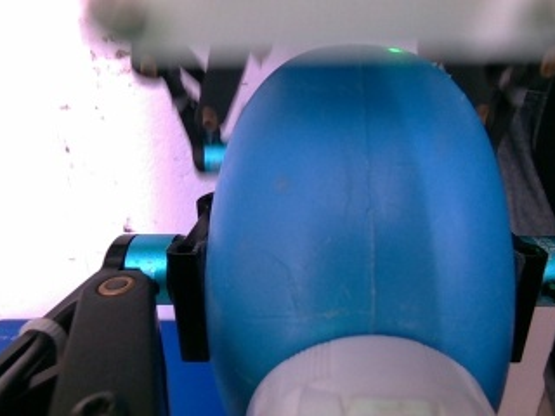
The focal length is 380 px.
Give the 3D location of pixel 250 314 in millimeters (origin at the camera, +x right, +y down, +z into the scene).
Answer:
(-5, 19, 66)

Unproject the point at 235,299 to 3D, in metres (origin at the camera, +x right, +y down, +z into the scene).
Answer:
(-0.007, 0.016, 0.068)

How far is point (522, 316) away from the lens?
8.2 cm

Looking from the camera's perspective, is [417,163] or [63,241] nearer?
[417,163]

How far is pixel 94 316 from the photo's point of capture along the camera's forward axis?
0.218ft

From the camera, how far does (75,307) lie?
73 millimetres

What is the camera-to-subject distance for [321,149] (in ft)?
0.228

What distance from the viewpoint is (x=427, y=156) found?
2.67 inches

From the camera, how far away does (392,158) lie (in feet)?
0.222

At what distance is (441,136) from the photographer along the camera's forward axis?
0.228ft

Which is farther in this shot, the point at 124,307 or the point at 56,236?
the point at 56,236

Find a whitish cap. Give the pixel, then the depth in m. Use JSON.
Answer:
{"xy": [372, 387], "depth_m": 0.050}

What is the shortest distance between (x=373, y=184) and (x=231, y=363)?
4.1 cm

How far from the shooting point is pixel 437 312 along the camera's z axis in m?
0.062

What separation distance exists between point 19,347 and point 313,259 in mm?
52

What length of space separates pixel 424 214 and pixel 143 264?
0.200ft

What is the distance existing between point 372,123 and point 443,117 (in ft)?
0.048

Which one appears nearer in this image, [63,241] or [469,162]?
[469,162]
